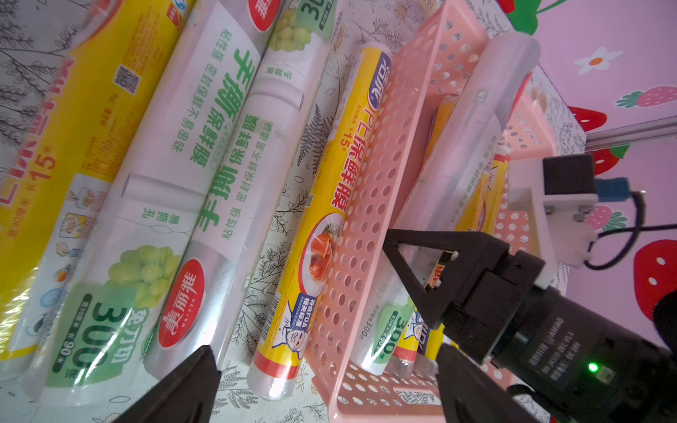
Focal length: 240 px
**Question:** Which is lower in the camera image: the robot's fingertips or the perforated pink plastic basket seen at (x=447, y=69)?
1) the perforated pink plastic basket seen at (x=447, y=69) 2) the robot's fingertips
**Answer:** 2

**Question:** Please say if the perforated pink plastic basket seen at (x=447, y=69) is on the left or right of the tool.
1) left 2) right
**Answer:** 2

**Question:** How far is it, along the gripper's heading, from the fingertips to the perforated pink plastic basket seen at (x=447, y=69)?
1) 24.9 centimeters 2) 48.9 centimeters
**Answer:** 1

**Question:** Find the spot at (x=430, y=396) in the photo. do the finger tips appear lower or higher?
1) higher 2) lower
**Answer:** 1

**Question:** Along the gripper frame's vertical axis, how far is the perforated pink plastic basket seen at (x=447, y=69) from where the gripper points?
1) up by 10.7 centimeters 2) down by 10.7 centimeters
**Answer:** 1

